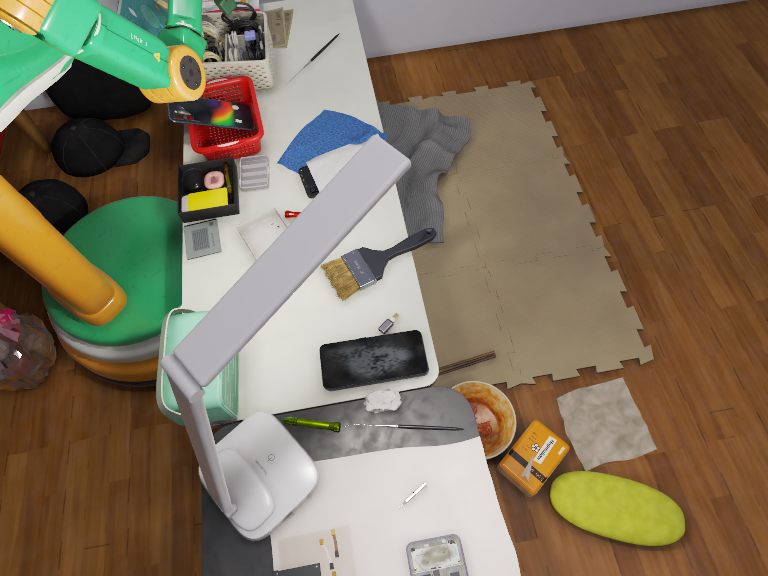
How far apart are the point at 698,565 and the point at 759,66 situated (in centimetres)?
141.1

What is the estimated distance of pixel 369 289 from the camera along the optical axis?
897mm

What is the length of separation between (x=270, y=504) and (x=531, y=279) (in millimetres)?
797

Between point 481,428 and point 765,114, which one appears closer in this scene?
point 481,428

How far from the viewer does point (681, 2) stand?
167.9cm

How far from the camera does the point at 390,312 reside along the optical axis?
87.6 centimetres

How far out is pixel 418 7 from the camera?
60.59 inches

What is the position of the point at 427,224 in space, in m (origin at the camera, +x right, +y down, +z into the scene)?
(0.108, -0.158, 1.324)

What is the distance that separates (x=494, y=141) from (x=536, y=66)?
0.343 m

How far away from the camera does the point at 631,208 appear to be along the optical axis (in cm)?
135.1

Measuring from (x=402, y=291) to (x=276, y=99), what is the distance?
1.739 ft

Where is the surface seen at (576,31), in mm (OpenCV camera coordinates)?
(607, -809, 1678)

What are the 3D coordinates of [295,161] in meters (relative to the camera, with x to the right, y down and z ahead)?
(-0.172, -0.246, 1.037)

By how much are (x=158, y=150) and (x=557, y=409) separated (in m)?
1.258

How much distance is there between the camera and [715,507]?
1.018m

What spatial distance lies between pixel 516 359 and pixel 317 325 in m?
0.505

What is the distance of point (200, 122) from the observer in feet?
3.367

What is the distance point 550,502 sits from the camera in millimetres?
1014

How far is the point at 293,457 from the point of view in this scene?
0.758 meters

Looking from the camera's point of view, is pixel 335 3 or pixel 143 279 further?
pixel 335 3

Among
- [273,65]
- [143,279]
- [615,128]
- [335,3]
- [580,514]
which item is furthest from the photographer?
[615,128]

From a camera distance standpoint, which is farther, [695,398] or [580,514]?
[695,398]

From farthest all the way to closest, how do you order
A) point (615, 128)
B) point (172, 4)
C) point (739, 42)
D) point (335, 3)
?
point (739, 42) > point (615, 128) > point (335, 3) > point (172, 4)
